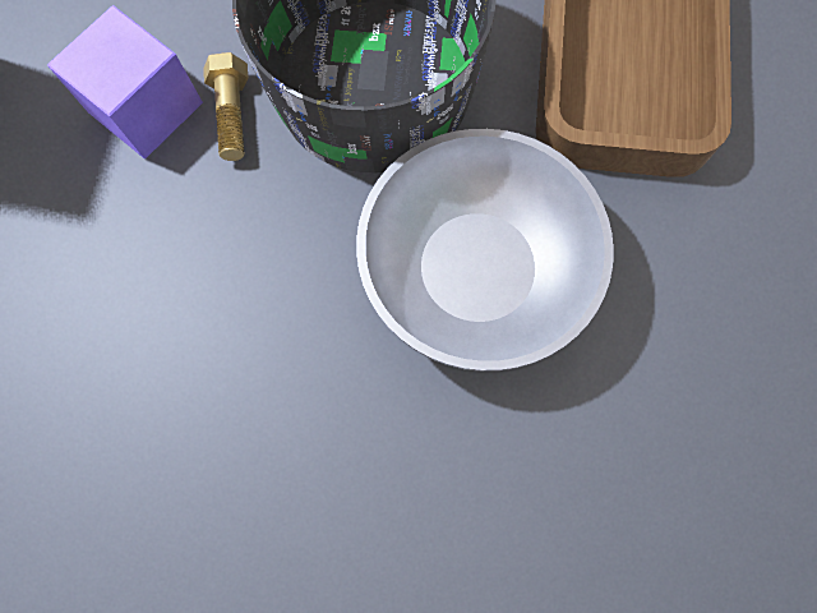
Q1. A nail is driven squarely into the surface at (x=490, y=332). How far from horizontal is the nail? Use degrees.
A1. 57

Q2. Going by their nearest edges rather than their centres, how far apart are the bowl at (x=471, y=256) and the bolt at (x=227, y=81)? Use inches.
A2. 2.8

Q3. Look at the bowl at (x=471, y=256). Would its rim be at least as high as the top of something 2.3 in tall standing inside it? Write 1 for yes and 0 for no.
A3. 0

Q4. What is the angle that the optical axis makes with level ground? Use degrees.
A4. 75

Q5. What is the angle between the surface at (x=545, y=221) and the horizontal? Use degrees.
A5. 37

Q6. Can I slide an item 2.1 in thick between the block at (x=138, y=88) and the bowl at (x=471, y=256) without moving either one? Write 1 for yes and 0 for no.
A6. 1

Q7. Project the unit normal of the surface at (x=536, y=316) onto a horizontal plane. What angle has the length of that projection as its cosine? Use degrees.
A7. 54

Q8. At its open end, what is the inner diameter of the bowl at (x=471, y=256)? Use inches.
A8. 3.9

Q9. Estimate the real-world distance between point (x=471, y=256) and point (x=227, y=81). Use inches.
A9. 5.7

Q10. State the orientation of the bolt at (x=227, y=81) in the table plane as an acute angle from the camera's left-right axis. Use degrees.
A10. 82

